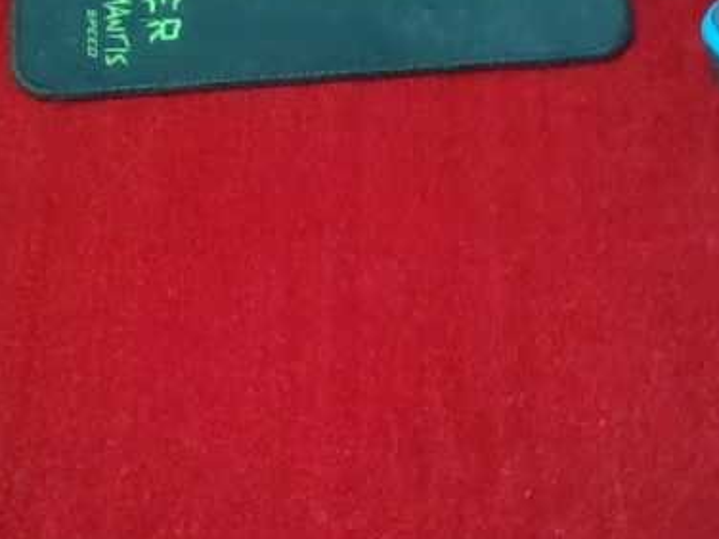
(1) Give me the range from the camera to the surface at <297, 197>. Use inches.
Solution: ~17.0 in.
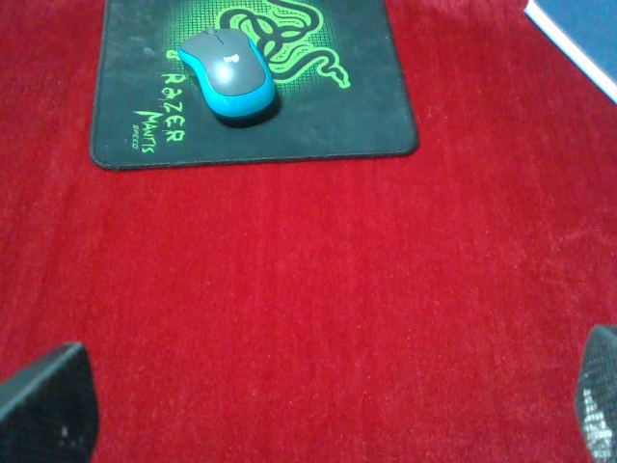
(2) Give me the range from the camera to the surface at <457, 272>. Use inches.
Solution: ~15.4 in.
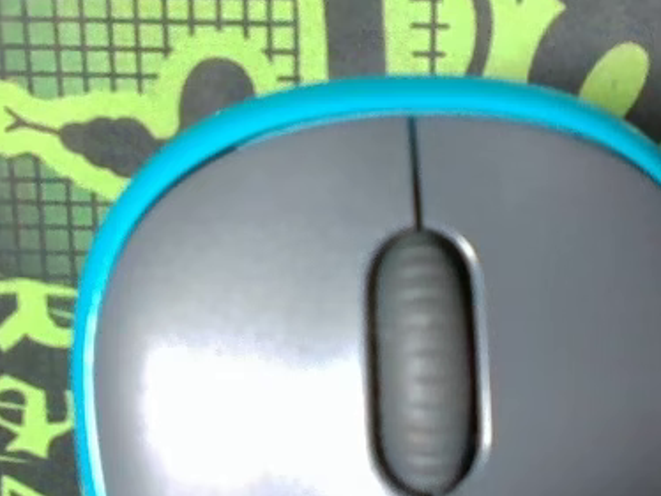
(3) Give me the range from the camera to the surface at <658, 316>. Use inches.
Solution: ~3.3 in.
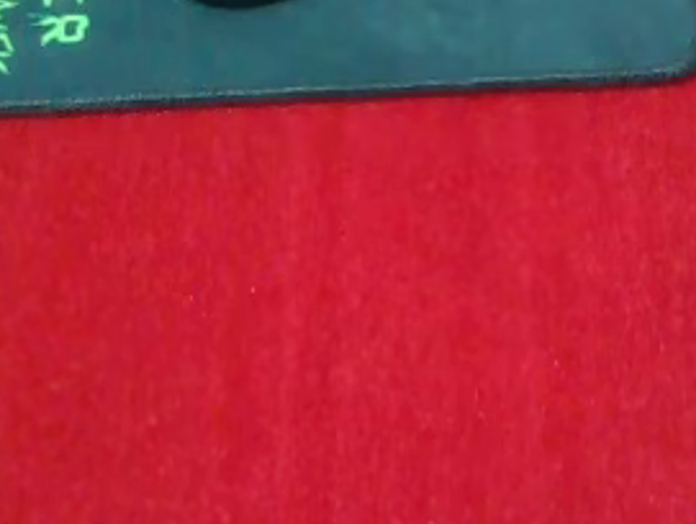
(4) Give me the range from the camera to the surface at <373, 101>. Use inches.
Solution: ~17.2 in.
